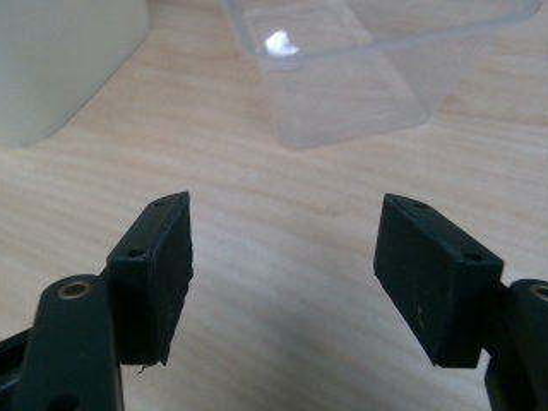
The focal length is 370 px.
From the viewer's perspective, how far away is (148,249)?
71mm

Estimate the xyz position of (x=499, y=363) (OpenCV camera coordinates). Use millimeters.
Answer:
(41, 29, 70)

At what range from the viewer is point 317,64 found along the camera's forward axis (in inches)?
5.51

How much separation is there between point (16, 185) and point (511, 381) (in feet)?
0.689

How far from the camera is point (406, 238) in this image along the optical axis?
90 millimetres

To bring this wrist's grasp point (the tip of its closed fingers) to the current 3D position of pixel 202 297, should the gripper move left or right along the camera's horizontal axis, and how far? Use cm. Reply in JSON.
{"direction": "left", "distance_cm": 2.9}

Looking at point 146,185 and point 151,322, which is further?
point 146,185

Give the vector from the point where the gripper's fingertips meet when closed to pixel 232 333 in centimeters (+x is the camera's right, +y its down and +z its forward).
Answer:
(-1.7, 4.0, 2.6)

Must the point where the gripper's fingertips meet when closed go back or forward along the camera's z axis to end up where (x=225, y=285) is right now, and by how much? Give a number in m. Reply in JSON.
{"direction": "forward", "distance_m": 0.037}

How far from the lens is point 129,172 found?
184 millimetres

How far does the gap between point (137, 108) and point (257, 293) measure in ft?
0.435

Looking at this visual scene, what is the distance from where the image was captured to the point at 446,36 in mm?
143

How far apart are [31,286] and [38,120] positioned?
0.093 metres

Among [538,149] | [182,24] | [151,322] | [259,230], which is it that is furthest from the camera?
[182,24]

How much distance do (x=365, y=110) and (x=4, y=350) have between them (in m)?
0.159

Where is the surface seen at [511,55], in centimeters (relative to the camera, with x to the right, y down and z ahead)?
(14.1, -8.9, 23.1)

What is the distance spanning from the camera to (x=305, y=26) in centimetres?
25.4

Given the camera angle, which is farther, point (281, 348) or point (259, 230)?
point (259, 230)

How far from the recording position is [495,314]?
2.86 inches

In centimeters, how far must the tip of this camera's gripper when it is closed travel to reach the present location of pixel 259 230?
5.2

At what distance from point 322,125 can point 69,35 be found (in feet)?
0.464

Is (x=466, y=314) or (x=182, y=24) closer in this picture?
(x=466, y=314)

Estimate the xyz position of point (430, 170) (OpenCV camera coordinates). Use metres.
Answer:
(0.074, -0.017, 0.182)

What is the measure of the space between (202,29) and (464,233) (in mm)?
233

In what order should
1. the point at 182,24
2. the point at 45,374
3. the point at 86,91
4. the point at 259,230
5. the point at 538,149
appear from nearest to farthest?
the point at 45,374, the point at 259,230, the point at 538,149, the point at 86,91, the point at 182,24

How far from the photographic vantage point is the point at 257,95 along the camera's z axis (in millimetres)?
215

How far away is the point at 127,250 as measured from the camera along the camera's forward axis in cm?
7.1
